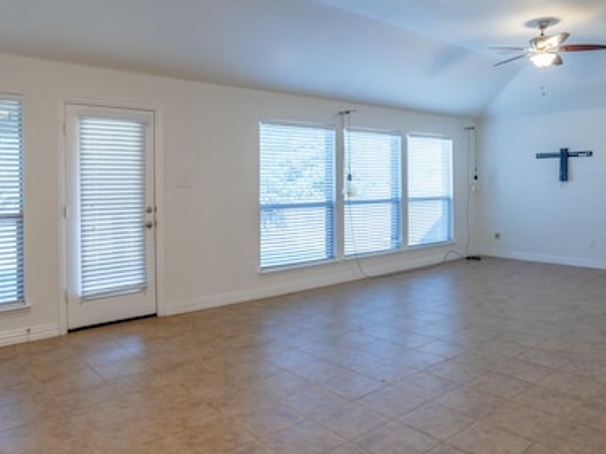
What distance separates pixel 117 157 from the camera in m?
4.79

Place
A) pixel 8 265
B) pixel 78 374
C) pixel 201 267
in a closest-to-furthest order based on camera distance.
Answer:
1. pixel 78 374
2. pixel 8 265
3. pixel 201 267

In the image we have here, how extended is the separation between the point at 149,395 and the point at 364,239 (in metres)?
4.05

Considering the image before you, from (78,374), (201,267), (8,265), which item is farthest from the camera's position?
(201,267)

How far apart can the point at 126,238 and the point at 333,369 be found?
254 cm

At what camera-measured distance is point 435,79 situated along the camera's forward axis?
20.5 ft

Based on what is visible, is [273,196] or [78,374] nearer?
[78,374]

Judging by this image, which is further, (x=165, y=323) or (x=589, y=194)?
(x=589, y=194)

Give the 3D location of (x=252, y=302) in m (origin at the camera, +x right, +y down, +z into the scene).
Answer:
(-0.55, 0.85, 5.61)

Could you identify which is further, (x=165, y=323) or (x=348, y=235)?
(x=348, y=235)

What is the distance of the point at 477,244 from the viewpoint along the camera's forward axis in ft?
27.9

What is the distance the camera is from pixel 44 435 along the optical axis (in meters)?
2.87

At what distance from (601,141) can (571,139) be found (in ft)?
1.51

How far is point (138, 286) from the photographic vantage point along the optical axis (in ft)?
16.5

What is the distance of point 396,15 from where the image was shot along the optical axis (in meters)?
4.39

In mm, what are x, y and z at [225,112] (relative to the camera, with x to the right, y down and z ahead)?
(-858, -1305, 5377)

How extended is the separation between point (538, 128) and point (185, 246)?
591 cm

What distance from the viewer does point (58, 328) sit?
4628mm

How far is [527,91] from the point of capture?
274 inches

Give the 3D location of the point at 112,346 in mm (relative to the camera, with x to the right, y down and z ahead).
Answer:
(-1581, 986, 4291)

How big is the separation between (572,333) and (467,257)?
4.04 metres

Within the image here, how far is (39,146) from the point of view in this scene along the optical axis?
439cm

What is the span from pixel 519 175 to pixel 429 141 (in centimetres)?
173
